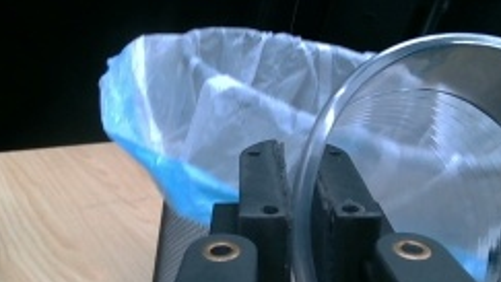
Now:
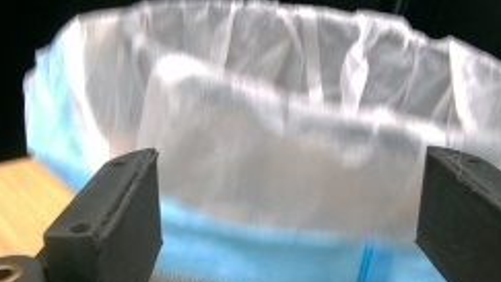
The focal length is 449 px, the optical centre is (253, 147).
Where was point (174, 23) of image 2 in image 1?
[216, 45]
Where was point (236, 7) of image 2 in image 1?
[266, 36]
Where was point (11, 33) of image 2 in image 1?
[53, 32]
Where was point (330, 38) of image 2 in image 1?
[341, 70]
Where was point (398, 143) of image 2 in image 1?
[368, 149]
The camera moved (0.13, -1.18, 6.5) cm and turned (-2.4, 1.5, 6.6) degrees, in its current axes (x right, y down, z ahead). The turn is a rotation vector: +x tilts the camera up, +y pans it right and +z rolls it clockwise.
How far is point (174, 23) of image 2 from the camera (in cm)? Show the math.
Same point in image 1: (216, 45)
Lens distortion: small
With the camera's turn undone = (216, 45) rotated by (2.4, -1.5, -6.6) degrees = (191, 30)
Shift in x = 191 - 174 = 17 px
Pixels from centre = 191 - 253 = -62 px
Depth = (focal length * move right - pixels from centre * move ahead) / shift = (449 * 0.13 - (-62) * 6.5) / 17 = (58.37 - (-403)) / 17 = 461.37 / 17 = 27.1 cm
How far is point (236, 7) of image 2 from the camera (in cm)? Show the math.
Same point in image 1: (266, 36)
Lens distortion: small
With the camera's turn undone = (266, 36) rotated by (2.4, -1.5, -6.6) degrees = (240, 16)
Shift in y = 16 - 7 = 9 px, too small to triangulate
Depth by eye ≈ 31.4 cm
